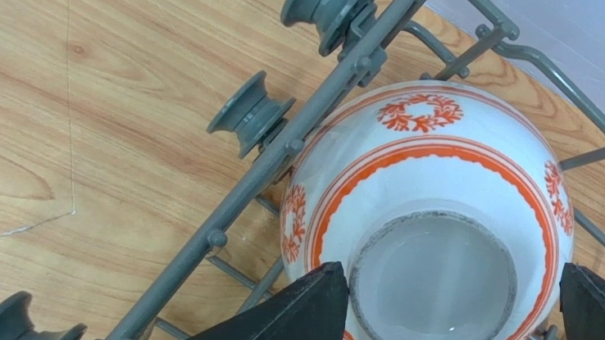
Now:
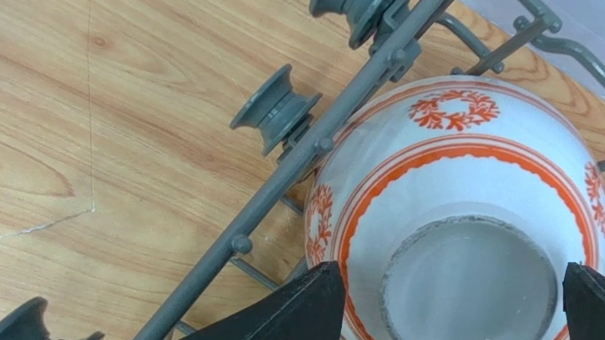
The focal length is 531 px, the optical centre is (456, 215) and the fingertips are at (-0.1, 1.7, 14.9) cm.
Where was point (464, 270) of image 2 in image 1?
[429, 262]
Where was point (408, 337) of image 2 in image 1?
[378, 327]
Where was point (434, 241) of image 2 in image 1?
[400, 235]
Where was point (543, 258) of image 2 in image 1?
[503, 250]
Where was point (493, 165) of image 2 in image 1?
[457, 164]
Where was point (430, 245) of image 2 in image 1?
[397, 239]
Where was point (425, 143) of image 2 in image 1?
[392, 144]
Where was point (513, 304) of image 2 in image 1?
[476, 294]
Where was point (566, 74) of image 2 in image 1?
[533, 79]
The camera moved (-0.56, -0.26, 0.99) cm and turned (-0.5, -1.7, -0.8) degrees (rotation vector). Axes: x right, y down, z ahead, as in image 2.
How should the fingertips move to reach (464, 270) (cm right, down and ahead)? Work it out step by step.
Match in image 1: (429, 262)
Lens distortion: small
With the camera's turn undone = (429, 262) rotated by (0.5, 1.7, 0.8) degrees = (444, 257)
Disparity in x = 444 − 464 = -20 px
Pixels from centre = 444 − 456 = -12 px
Depth = (focal length × move right − pixels from centre × move ahead) / disparity = (531 × (-0.56) − (-12) × 0.99) / (-20) = (-297.36 − (-11.88)) / (-20) = -285.48 / (-20) = 14.3 cm
Right of the camera = (x − centre x) × depth / focal length = (464 − 456) × 14.3 / 531 = 0.2 cm
Down from the camera = (y − centre y) × depth / focal length = (270 − 215) × 14.3 / 531 = 1.5 cm
From the fingertips = (right, down, depth) − fingertips = (0.2, 1.5, 14.3) − (-0.1, 1.7, 14.9) = (0.3, -0.2, -0.6) cm
Between the fingers? yes
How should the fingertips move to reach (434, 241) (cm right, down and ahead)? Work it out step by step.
Match in image 1: (400, 235)
Lens distortion: small
With the camera's turn undone = (400, 235) rotated by (0.5, 1.7, 0.8) degrees = (416, 230)
Disparity in x = 416 − 434 = -18 px
Pixels from centre = 416 − 456 = -40 px
Depth = (focal length × move right − pixels from centre × move ahead) / disparity = (531 × (-0.56) − (-40) × 0.99) / (-18) = (-297.36 − (-39.6)) / (-18) = -257.76 / (-18) = 14.3 cm
Right of the camera = (x − centre x) × depth / focal length = (434 − 456) × 14.3 / 531 = -0.6 cm
Down from the camera = (y − centre y) × depth / focal length = (241 − 215) × 14.3 / 531 = 0.7 cm
From the fingertips = (right, down, depth) − fingertips = (-0.6, 0.7, 14.3) − (-0.1, 1.7, 14.9) = (-0.5, -1.0, -0.6) cm
Between the fingers? maybe
